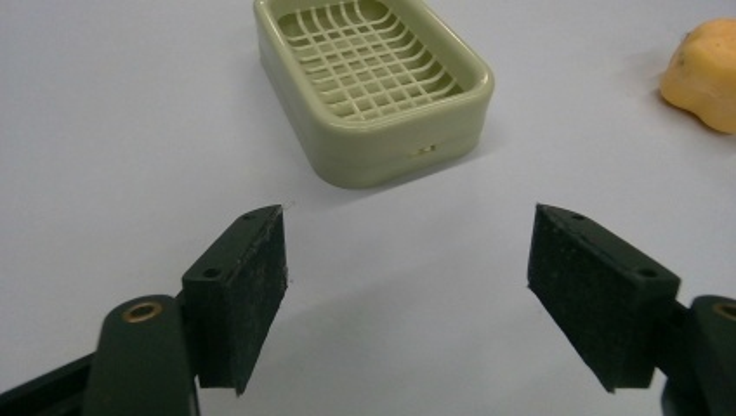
Relative to the camera, the soap dish located at (x=374, y=84) sits at a depth of 183 mm.
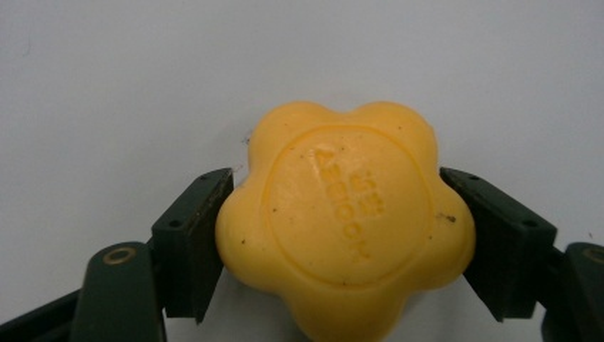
Relative to the camera, the spot at pixel (x=366, y=124) sits at a depth of 68 mm.
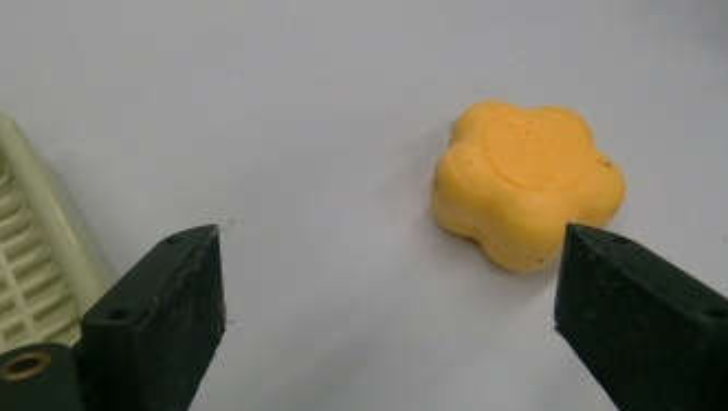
Relative to the camera, the spot at pixel (x=141, y=401) sits at a depth of 64 mm.
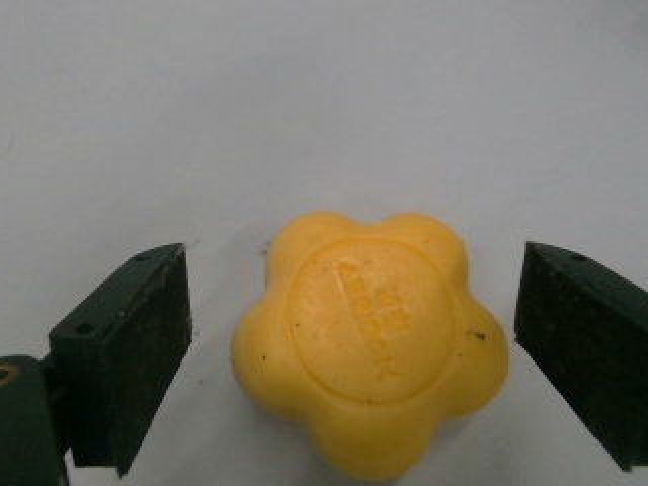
Relative to the camera, the spot at pixel (x=602, y=47) sits at a depth of 184 mm.
